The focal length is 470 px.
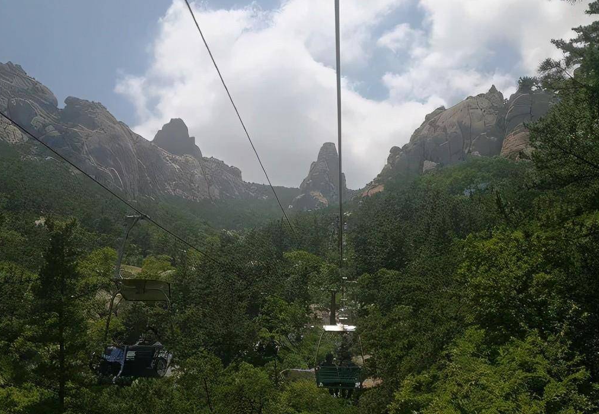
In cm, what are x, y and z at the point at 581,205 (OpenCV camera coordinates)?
(742, -1, 1257)

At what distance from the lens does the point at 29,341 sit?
13292mm

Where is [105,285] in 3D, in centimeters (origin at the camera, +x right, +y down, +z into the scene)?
(-1108, 451, 2603)

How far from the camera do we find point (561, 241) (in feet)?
43.4

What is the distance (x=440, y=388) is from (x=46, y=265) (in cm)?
1153

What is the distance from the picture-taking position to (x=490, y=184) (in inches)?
2818

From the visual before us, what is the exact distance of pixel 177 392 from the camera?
20.6 meters

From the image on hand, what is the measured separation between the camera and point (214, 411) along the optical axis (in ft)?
62.4

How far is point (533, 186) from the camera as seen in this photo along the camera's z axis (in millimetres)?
16436

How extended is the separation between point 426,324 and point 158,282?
35.7 ft

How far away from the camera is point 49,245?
13580 millimetres

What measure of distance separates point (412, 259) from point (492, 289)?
2684 cm

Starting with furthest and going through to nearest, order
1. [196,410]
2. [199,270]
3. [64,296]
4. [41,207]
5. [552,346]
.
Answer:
[41,207] > [199,270] > [196,410] > [64,296] > [552,346]

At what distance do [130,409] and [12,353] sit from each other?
541cm

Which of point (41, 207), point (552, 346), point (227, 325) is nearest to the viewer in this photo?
point (552, 346)

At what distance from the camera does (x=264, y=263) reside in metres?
51.3

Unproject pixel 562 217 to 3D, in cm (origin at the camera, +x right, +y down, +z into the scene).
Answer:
(777, 34, 1408)

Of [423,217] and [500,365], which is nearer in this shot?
[500,365]

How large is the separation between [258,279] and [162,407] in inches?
1117

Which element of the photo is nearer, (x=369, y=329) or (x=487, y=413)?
(x=487, y=413)

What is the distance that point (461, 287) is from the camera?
20.6 m

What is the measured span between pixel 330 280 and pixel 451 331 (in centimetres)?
3000

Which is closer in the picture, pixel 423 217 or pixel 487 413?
pixel 487 413
